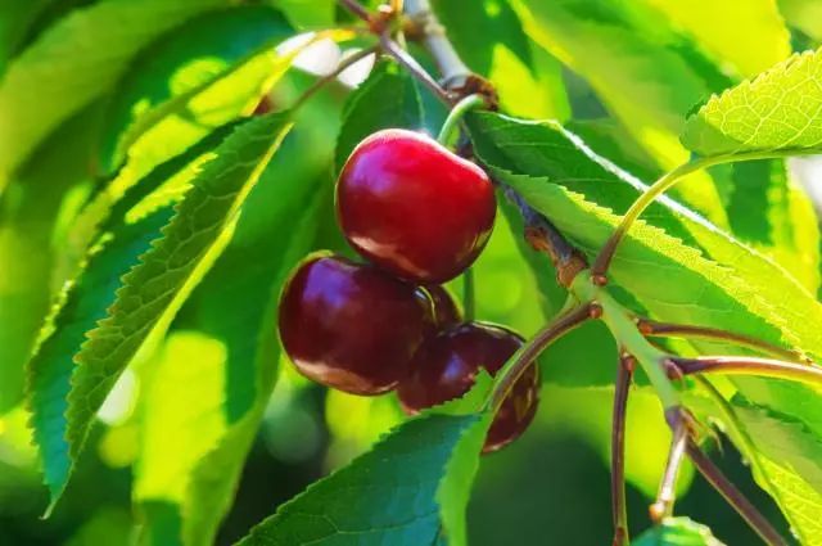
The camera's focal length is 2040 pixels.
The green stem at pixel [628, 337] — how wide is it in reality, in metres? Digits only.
0.003
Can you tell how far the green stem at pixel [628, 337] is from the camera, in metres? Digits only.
0.288
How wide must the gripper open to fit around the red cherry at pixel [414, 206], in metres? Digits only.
0.024
